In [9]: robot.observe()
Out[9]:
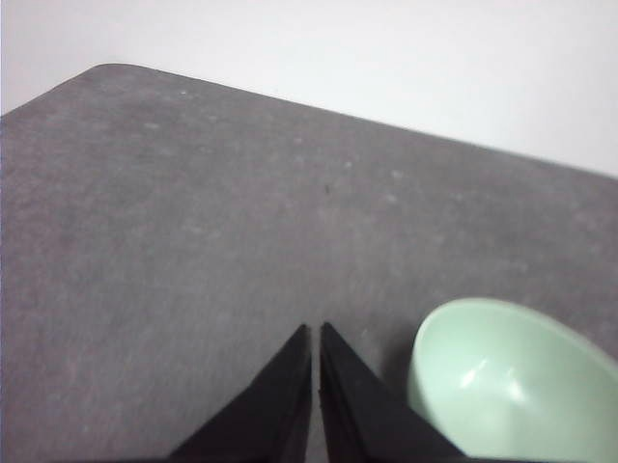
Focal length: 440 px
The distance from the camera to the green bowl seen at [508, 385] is 0.292 metres.
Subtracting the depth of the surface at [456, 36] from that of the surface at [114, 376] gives -0.423 metres.
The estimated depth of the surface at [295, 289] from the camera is 0.334 metres.
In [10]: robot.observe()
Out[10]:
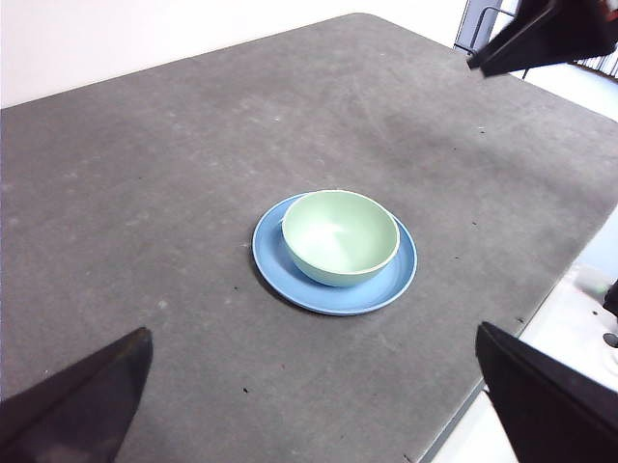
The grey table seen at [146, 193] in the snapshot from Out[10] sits 0.602 metres from the camera.
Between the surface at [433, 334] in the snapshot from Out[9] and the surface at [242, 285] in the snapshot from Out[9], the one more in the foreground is the surface at [433, 334] in the snapshot from Out[9].
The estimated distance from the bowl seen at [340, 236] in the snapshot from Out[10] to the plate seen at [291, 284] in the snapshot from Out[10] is 0.099 metres.
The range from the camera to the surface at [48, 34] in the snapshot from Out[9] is 0.642 metres.
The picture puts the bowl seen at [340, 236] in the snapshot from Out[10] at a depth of 0.564 metres.
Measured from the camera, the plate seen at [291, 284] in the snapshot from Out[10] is 0.506 metres away.
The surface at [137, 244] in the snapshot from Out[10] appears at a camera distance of 0.534 metres.
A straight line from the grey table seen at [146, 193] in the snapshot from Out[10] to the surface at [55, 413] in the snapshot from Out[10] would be 0.557 metres long.
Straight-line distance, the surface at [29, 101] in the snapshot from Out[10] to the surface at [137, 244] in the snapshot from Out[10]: 0.397 metres.
